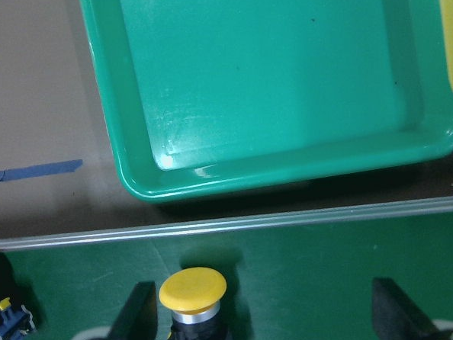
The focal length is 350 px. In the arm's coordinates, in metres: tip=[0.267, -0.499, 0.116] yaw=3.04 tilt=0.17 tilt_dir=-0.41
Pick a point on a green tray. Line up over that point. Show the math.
Green tray: at (243, 83)
Going straight down, the gripper lands at: (270, 249)
Error right in the picture ≈ -0.023 m
Error up in the picture ≈ 0.110 m
Picture right, in the arm's axes = (cos(yaw), sin(yaw)) = (cos(3.04), sin(3.04)) = (-0.995, 0.101)
Picture up, in the arm's axes = (-sin(yaw), cos(yaw)) = (-0.101, -0.995)
Move = error right × picture right + error up × picture up = -0.023 × (-0.995, 0.101) + 0.110 × (-0.101, -0.995) = (0.012, -0.112) m
Target = tip + move = (0.267, -0.499) + (0.012, -0.112) = (0.279, -0.611) m
Length of the move = √(0.012² + (-0.112)²) = 0.113 m
Lined up to begin with (within 0.02 m)? 0.113 ≥ 0.02, so no
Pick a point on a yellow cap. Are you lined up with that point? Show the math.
Yellow cap: at (192, 290)
Going straight down, the gripper lands at: (270, 249)
Error right in the picture ≈ -0.046 m
Error up in the picture ≈ -0.021 m
Picture right, in the arm's axes = (cos(yaw), sin(yaw)) = (cos(3.04), sin(3.04)) = (-0.995, 0.101)
Picture up, in the arm's axes = (-sin(yaw), cos(yaw)) = (-0.101, -0.995)
Move = error right × picture right + error up × picture up = -0.046 × (-0.995, 0.101) + (-0.021) × (-0.101, -0.995) = (0.048, 0.016) m
Target = tip + move = (0.267, -0.499) + (0.048, 0.016) = (0.315, -0.483) m
Length of the move = √(0.048² + 0.016²) = 0.051 m
Lined up (within 0.02 m)? 0.051 ≥ 0.02, so no
